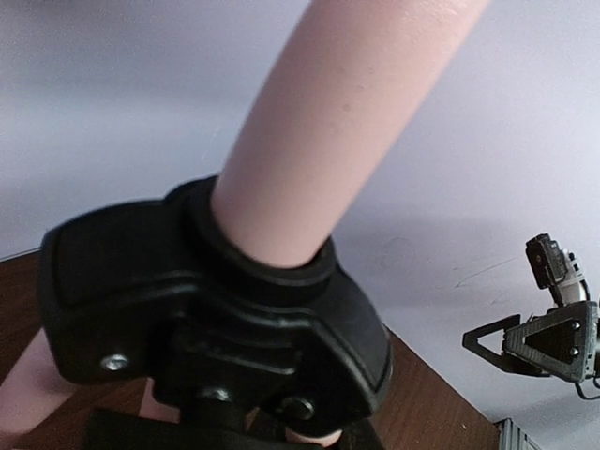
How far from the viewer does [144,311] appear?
51 mm

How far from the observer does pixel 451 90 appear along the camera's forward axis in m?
0.457

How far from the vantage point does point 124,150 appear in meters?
0.324

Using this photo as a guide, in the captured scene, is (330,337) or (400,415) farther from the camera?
(400,415)

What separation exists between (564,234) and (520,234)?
8.1 centimetres

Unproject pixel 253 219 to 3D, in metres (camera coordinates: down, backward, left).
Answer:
(-0.003, -0.057, 0.010)

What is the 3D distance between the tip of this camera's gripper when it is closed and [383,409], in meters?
0.371

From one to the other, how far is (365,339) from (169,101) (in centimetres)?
36.8

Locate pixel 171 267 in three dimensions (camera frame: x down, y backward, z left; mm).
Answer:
(6, -54, 25)

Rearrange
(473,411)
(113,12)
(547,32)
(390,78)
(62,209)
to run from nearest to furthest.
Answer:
1. (390,78)
2. (113,12)
3. (62,209)
4. (547,32)
5. (473,411)

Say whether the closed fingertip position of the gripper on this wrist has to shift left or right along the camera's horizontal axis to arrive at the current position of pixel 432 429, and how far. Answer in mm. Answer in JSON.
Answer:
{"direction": "right", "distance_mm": 190}

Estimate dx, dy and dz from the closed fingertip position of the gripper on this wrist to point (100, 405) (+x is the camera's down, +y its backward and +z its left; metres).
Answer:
(0.106, -0.125, 0.194)

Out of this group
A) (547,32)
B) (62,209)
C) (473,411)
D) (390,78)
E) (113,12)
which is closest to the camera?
(390,78)

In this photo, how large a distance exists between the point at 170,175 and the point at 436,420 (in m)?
0.556

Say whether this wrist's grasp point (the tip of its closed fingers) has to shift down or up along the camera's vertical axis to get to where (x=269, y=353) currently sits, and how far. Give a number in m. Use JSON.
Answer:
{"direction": "up", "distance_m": 0.029}

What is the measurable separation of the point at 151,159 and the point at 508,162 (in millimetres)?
536

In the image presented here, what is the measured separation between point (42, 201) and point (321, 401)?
0.370 metres

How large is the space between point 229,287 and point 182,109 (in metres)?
0.371

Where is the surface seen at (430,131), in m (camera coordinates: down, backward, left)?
(-0.175, -0.492, -0.208)

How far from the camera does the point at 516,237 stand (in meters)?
0.451

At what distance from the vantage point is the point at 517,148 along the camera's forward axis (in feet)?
1.385

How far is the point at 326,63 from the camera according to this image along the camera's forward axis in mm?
46

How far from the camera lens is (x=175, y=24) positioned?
0.262 meters

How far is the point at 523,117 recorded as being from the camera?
0.404 m

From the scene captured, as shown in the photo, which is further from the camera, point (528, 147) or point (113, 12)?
point (528, 147)

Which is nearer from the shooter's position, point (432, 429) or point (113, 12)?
point (113, 12)

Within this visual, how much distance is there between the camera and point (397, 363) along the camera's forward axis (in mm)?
483
